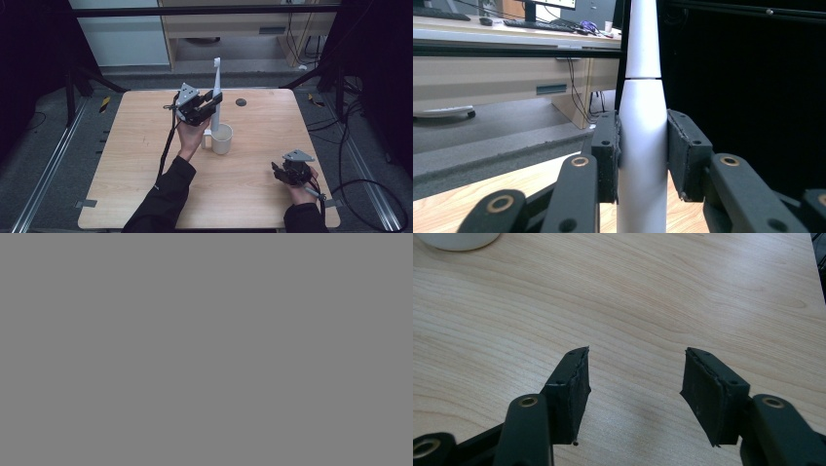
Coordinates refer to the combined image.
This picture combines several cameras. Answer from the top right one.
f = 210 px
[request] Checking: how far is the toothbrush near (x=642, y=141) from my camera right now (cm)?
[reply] 9.2 cm
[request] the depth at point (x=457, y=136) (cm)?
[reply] 141.3 cm
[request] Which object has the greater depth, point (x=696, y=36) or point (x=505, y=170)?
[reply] Point (x=505, y=170)
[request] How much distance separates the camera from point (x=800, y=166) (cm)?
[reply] 73.6 cm
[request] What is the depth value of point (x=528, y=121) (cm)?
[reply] 172.9 cm
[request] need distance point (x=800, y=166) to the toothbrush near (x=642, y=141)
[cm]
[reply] 91.2 cm
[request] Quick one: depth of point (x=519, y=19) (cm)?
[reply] 156.7 cm
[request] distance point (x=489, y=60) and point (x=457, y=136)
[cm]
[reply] 64.9 cm
